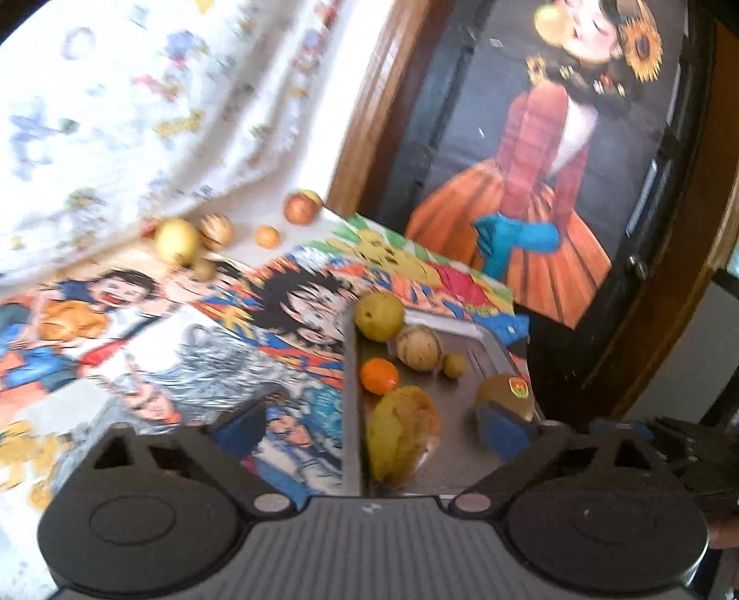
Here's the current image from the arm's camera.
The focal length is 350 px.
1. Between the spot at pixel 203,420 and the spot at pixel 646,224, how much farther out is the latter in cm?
53.3 cm
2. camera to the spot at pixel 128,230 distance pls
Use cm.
30.2 cm
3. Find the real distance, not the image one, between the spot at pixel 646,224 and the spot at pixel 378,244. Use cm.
81.4 cm
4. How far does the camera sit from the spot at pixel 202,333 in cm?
27.8 cm
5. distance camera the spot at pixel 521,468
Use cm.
6.9 cm
